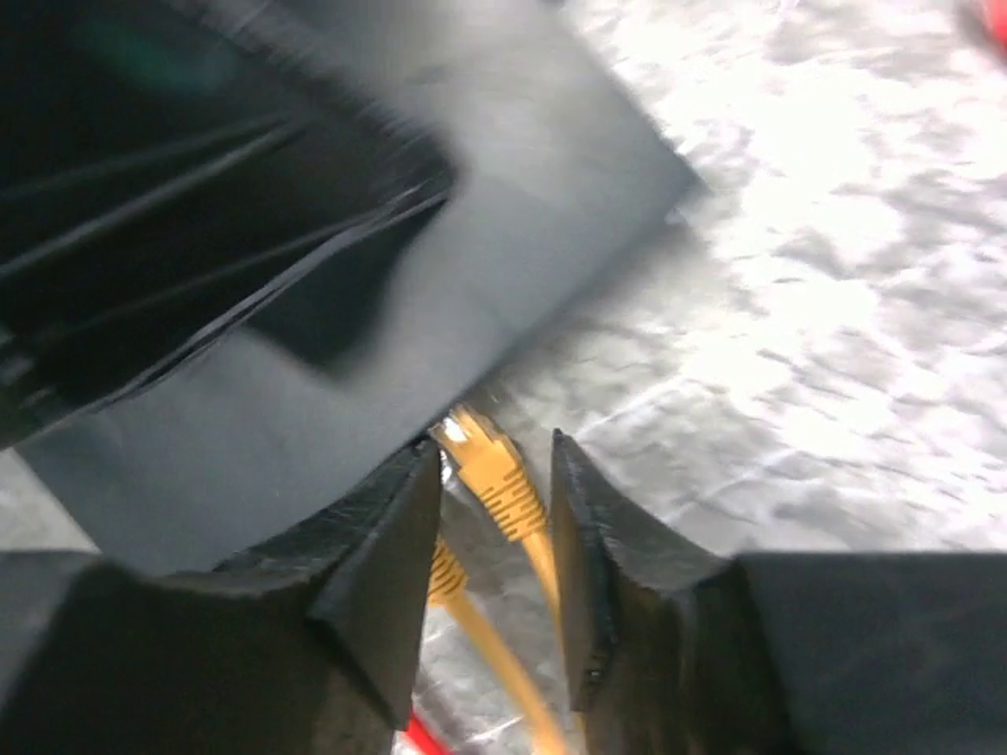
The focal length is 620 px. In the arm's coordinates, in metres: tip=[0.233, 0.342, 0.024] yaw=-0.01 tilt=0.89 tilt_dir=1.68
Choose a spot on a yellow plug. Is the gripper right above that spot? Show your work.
Yellow plug: at (446, 593)
Going straight down, the gripper lands at: (493, 450)
Offset right in the image ≈ -0.015 m
Offset up in the image ≈ -0.039 m
Image right, in the arm's axes = (cos(yaw), sin(yaw)) = (cos(-0.01), sin(-0.01)) = (1.000, -0.010)
Image up, in the arm's axes = (-sin(yaw), cos(yaw)) = (0.010, 1.000)
Move = offset right × image right + offset up × image up = -0.015 × (1.000, -0.010) + (-0.039) × (0.010, 1.000) = (-0.015, -0.039) m
New position = tip + move = (0.233, 0.342) + (-0.015, -0.039) = (0.218, 0.303) m
Length of the move = √((-0.015)² + (-0.039)²) = 0.042 m
Lined up (within 0.02 m)? 0.042 ≥ 0.02, so no
